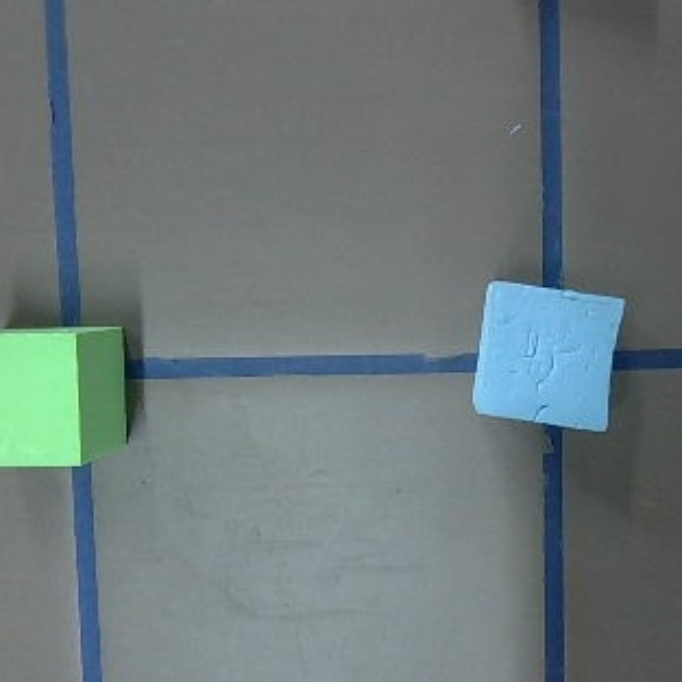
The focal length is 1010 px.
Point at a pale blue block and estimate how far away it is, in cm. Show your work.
Position in the image: (547, 343)
Endpoints: (481, 346), (610, 365)
Span in pixels = sqrt((610 - 481)**2 + (365 - 346)**2) = 130 px
Physical span ~ 5.8 cm
Distance from the camera = focal length * physical span / span in pixels = 1010 * 5.8 / 130 = 45.1 cm
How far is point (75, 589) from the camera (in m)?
0.521
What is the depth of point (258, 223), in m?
0.501
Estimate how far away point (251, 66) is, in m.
0.493
